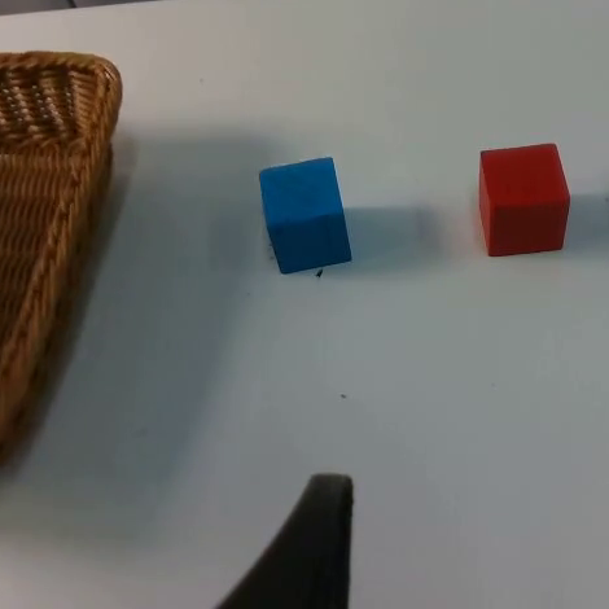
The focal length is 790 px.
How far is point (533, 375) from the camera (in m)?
0.46
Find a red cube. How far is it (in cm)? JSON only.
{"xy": [524, 191], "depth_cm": 47.7}
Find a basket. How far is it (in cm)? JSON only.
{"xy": [43, 106], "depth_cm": 57.2}
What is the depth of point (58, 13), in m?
0.69
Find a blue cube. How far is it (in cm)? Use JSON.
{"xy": [299, 193], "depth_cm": 49.3}
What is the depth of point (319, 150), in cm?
57.9
